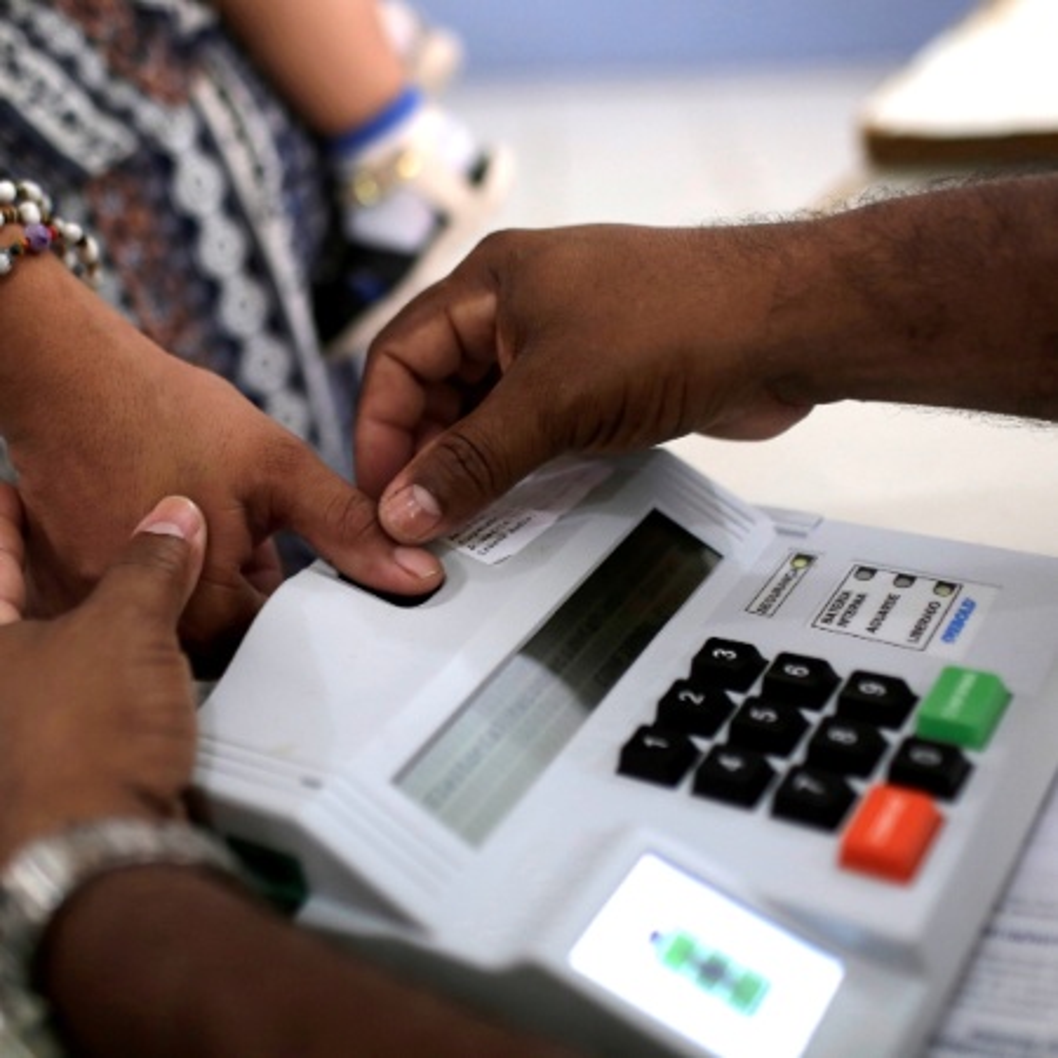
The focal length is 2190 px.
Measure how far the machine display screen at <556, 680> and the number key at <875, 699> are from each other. Straight line: 0.072 m.
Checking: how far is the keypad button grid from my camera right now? 0.468 m, roughly.
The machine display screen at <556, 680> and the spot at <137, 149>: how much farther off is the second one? The spot at <137, 149> is 0.205 m farther back.
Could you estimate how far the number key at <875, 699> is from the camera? About 0.479 m.
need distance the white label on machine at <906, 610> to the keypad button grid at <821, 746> My estimate is 0.060 m.
